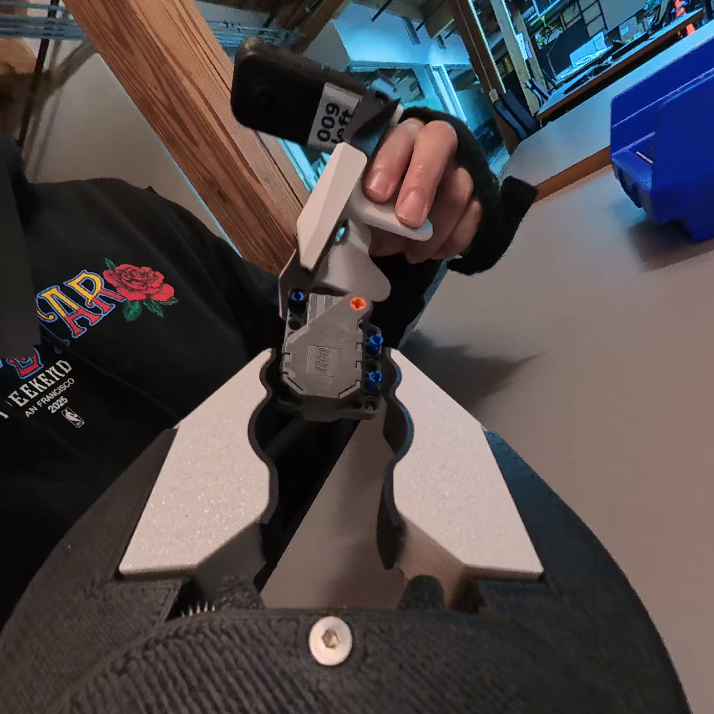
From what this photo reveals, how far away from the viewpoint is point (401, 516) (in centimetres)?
7.0

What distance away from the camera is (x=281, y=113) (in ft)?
0.80

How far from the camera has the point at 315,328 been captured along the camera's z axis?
0.14 meters

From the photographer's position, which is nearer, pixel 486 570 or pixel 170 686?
pixel 170 686

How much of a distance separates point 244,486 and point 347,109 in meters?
0.26

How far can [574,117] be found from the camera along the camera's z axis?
47.85 inches

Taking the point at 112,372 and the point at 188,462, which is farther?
the point at 112,372

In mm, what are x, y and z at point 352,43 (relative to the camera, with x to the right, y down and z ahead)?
(-96, -3863, 4933)

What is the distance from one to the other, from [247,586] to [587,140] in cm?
94.1

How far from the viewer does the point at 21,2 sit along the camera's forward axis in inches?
99.56

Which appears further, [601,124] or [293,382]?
[601,124]

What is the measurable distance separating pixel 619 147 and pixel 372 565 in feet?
1.62

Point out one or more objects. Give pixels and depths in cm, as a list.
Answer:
- wooden beam (177, 67): 75.3 cm

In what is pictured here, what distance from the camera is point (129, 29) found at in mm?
749

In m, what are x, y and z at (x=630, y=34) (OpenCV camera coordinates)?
(2.902, -3.420, 4.503)

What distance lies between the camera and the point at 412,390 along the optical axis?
108 millimetres

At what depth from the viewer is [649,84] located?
41.2cm

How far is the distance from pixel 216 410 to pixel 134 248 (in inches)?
11.33
